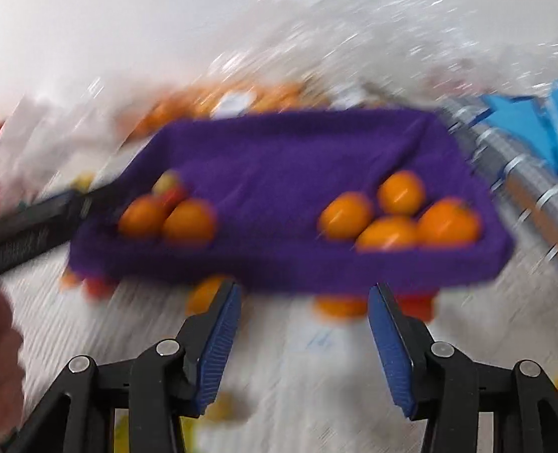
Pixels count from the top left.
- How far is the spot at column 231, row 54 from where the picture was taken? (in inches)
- 16.8 in
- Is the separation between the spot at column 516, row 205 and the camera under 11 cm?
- no
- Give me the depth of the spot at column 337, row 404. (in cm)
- 14.8 cm
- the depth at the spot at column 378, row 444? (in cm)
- 12.6 cm
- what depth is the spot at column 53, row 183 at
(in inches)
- 15.8 in
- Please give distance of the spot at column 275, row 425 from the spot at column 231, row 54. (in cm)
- 47.6 cm
